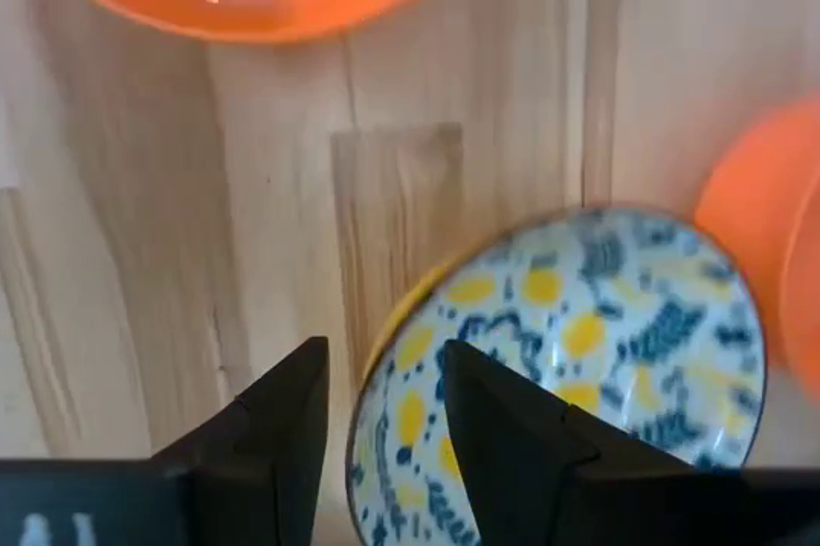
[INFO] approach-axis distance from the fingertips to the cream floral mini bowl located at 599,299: 0.045 meters
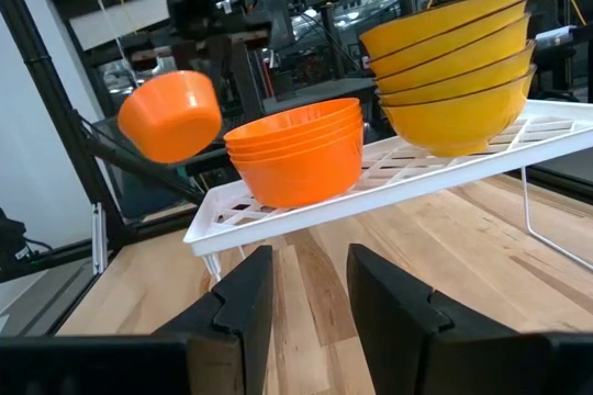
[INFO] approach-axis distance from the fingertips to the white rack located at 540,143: 0.160 meters
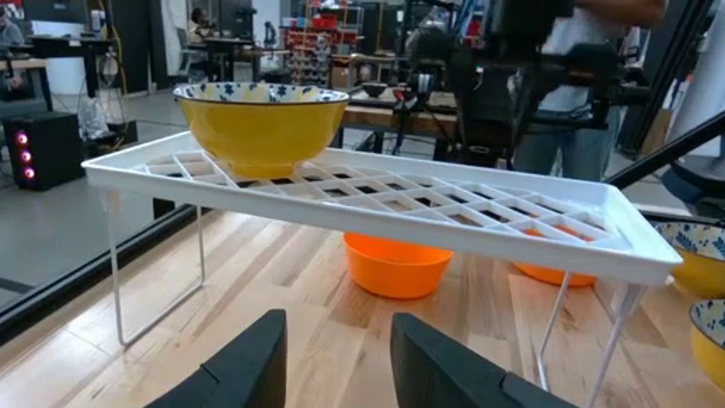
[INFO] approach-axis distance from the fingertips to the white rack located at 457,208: 0.173 meters
